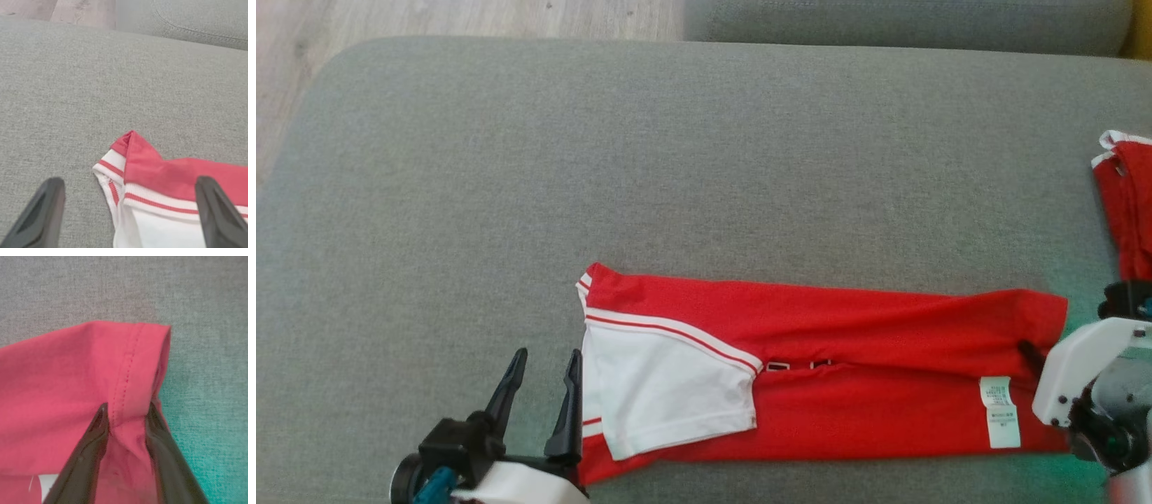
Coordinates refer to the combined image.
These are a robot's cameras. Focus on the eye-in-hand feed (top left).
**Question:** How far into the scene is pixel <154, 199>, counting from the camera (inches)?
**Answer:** Close to 7.5 inches.

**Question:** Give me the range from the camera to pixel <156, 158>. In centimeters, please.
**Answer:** Roughly 21.6 centimeters from the viewpoint.

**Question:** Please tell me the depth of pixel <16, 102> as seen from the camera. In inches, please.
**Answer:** Looks like 10.2 inches.

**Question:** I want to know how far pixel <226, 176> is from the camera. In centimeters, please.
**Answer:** 22.1 centimeters, roughly.

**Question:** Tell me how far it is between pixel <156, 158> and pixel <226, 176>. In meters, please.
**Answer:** roughly 0.050 meters

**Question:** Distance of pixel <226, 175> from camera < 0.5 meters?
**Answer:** yes

